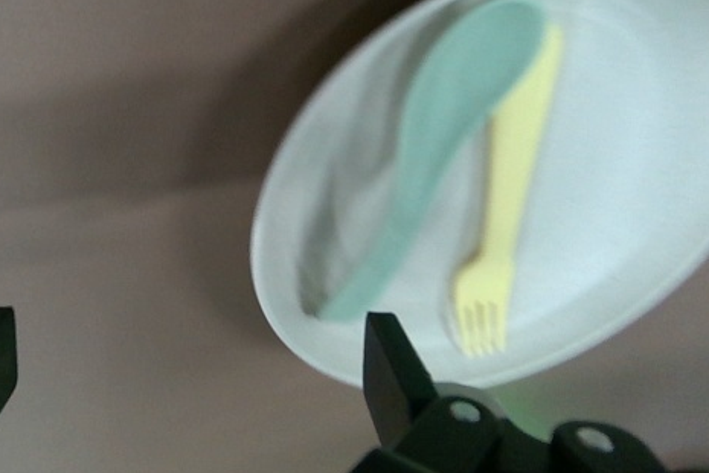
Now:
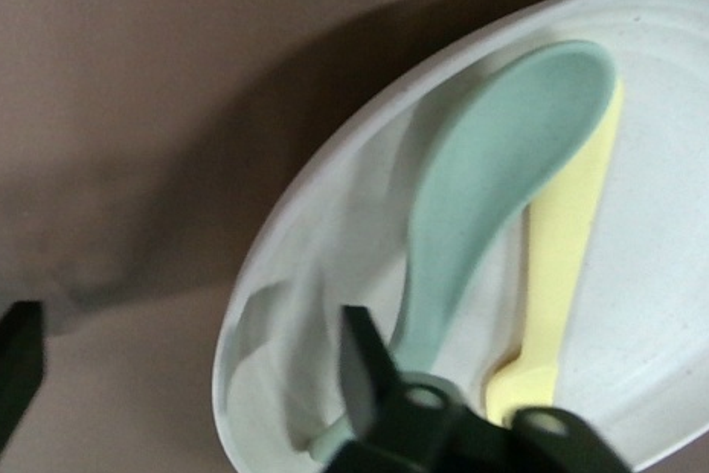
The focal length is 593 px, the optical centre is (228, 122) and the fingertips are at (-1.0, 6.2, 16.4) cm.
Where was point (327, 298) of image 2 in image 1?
[335, 192]
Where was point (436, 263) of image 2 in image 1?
[418, 163]
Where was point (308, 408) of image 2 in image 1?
[315, 280]
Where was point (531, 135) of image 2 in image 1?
[488, 66]
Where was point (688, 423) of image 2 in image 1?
[610, 318]
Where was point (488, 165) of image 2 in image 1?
[457, 88]
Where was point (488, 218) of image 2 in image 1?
[458, 128]
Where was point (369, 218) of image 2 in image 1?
[369, 128]
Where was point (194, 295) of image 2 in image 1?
[228, 186]
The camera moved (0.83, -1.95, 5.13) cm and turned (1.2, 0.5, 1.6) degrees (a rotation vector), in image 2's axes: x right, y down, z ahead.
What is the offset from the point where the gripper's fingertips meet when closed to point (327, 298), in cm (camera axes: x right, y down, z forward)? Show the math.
Match in image 1: (335, 192)
Lens distortion: small
Corrected for the turn = (335, 192) rotated by (-1.2, -0.5, -1.6) degrees = (332, 202)
Disparity in y = 202 − 298 = -96 px
Pixels from centre = 202 − 122 = 80 px
Depth = (focal length × move down − pixels from centre × move ahead) ÷ disparity = (593 × (-1.95) − 80 × 5.13) ÷ (-96) = (-1156.35 − 410.4) ÷ (-96) = -1566.75 ÷ (-96) = 16.3 cm
Right of the camera = (x − centre x) × depth ÷ focal length = (327 − 228) × 16.3 ÷ 593 = 2.7 cm
Down from the camera = (y − centre y) × depth ÷ focal length = (298 − 122) × 16.3 ÷ 593 = 4.8 cm
From the fingertips = (right, down, depth) − fingertips = (2.7, 4.8, 16.3) − (-1.0, 6.2, 16.4) = (3.7, -1.4, -0.1) cm
Between the fingers? maybe
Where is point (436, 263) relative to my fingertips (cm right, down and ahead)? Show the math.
Match in image 1: (418, 163)
Lens distortion: small
Corrected for the turn = (418, 163) rotated by (-1.2, -0.5, -1.6) degrees = (414, 170)
Disparity in y = 170 − 263 = -93 px
Pixels from centre = 170 − 122 = 48 px
Depth = (focal length × move down − pixels from centre × move ahead) ÷ disparity = (593 × (-1.95) − 48 × 5.13) ÷ (-93) = (-1156.35 − 246.24) ÷ (-93) = -1402.59 ÷ (-93) = 15.1 cm
Right of the camera = (x − centre x) × depth ÷ focal length = (436 − 228) × 15.1 ÷ 593 = 5.3 cm
Down from the camera = (y − centre y) × depth ÷ focal length = (263 − 122) × 15.1 ÷ 593 = 3.6 cm
From the fingertips = (right, down, depth) − fingertips = (5.3, 3.6, 15.1) − (-1.0, 6.2, 16.4) = (6.3, -2.6, -1.3) cm
Between the fingers? no
